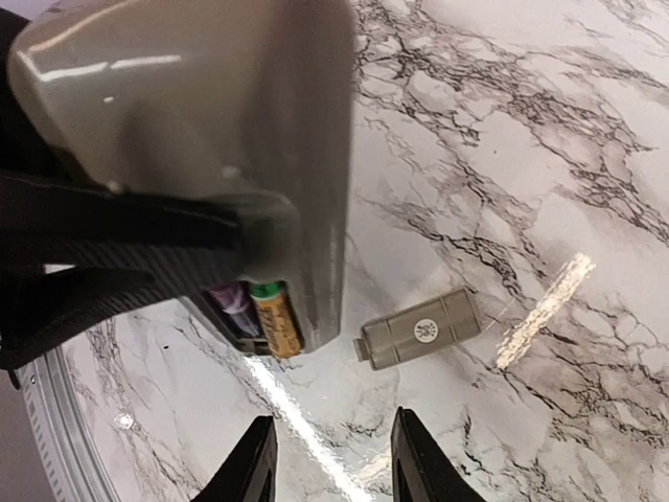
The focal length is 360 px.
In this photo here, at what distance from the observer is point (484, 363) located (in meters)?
0.147

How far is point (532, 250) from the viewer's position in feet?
0.501

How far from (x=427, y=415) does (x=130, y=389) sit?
21.1cm

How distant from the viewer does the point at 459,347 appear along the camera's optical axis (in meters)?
0.154

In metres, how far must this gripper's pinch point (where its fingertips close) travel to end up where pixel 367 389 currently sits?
0.076

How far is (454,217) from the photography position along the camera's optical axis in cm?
17.4

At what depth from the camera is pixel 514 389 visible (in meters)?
0.138

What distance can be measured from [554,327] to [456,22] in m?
0.209

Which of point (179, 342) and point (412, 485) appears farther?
point (179, 342)

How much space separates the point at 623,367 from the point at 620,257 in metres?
0.052

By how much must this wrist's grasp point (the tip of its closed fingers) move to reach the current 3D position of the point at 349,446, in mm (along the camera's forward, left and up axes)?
(66, -9, -46)

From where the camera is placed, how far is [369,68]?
8.88 inches

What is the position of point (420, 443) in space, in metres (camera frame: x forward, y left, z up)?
(0.075, -0.022, -0.046)

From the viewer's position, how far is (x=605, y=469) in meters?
0.107

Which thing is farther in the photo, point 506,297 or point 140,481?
point 140,481

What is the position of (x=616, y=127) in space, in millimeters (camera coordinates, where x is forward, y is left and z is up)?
(147, -161, 67)

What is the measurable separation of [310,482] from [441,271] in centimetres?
12.8

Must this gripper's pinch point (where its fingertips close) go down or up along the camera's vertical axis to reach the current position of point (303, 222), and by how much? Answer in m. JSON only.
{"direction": "up", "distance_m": 0.055}

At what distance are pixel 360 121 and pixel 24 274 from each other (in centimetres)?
19.6

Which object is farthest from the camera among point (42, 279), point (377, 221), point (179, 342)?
point (179, 342)

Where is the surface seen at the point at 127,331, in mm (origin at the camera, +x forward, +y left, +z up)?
(247, 155, -64)

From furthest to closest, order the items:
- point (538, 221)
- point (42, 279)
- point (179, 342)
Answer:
point (179, 342), point (538, 221), point (42, 279)

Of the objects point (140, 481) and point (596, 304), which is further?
point (140, 481)

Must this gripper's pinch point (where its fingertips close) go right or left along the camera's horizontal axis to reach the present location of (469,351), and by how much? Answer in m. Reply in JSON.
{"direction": "right", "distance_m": 0.064}

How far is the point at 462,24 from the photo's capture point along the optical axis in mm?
207

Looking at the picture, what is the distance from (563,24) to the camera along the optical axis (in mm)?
175

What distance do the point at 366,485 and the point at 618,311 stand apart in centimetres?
14.6
